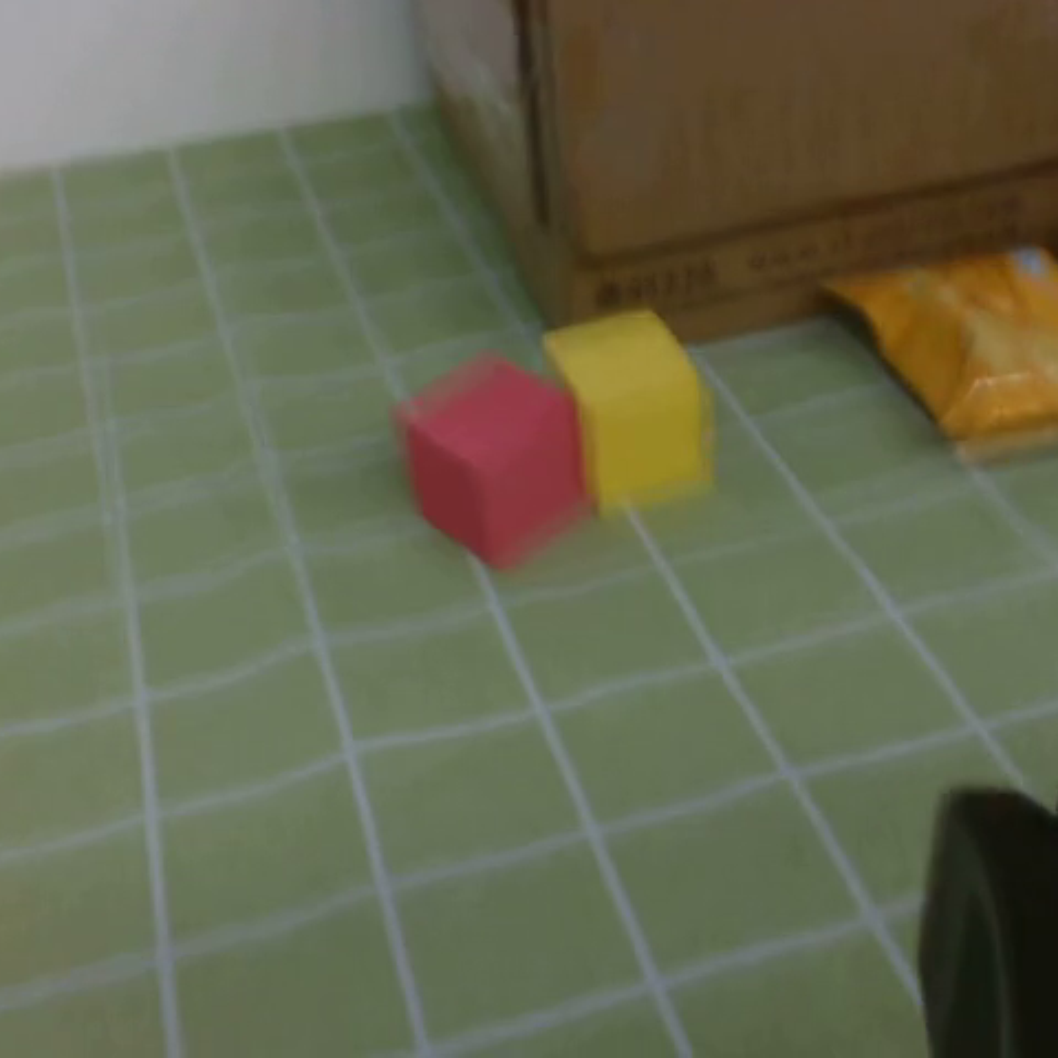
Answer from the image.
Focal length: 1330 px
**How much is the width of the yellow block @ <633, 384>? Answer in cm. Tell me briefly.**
3.7 cm wide.

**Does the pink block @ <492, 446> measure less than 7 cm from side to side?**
yep

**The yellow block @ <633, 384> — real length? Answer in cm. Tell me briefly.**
Looks like 5.7 cm.

